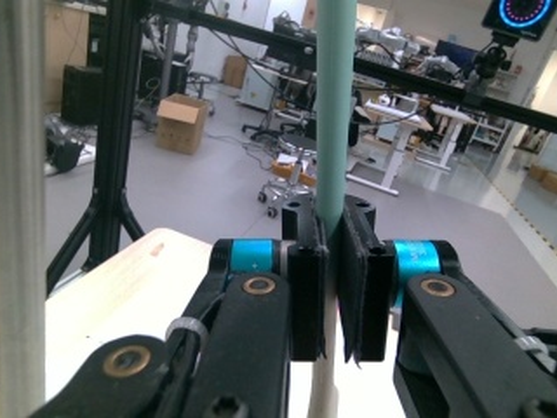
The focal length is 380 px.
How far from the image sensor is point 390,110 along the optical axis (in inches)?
130.20

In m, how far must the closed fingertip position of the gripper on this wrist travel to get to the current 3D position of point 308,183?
2.784

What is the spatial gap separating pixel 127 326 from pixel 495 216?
3.886m

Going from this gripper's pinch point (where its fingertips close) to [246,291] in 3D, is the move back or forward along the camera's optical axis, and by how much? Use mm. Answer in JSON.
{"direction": "back", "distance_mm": 43}

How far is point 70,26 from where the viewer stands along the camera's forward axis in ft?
9.116

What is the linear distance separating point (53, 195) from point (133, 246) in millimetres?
1634

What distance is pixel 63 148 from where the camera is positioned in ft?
6.887

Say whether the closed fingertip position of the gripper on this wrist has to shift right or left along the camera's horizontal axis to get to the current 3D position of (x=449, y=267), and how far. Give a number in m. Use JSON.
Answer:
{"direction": "right", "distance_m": 0.024}

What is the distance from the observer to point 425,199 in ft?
11.636

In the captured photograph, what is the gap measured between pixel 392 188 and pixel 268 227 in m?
1.758

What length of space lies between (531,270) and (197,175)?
244.8 centimetres

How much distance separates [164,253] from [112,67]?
818mm

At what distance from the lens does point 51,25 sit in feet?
8.681

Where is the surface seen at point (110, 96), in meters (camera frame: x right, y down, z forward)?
(-0.526, -0.352, 1.191)

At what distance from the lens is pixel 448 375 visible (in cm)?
5.5

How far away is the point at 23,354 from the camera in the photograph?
148 mm

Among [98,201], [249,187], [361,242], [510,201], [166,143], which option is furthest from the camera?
[510,201]

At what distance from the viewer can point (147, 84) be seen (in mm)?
3408

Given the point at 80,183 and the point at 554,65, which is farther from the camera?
the point at 554,65

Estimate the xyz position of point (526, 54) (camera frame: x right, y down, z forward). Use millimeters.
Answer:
(3700, -2299, 5499)

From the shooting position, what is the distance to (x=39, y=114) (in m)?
0.118

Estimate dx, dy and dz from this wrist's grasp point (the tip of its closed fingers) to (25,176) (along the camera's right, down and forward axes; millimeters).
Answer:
(-94, -18, 10)

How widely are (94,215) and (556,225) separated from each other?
4.383 meters

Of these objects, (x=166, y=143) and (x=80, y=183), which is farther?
(x=166, y=143)

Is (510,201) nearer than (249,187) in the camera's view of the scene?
No

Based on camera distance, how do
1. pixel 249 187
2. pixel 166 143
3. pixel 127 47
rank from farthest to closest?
pixel 166 143 > pixel 249 187 > pixel 127 47

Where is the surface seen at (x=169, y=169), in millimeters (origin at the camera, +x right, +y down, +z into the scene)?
(-735, -265, 2575)
